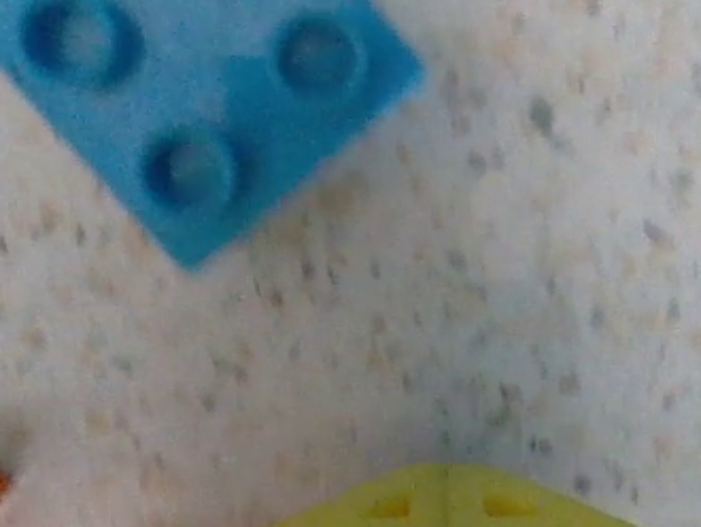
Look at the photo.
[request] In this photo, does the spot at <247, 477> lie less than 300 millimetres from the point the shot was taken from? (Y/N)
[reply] Y
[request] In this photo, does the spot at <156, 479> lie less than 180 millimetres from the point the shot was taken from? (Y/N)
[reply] Y
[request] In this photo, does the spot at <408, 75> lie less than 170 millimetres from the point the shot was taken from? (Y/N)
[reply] Y
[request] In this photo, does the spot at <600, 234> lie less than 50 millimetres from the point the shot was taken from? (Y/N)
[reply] N
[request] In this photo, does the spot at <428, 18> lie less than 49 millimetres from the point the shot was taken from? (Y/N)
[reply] N
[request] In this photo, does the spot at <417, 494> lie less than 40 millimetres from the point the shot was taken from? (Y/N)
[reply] N
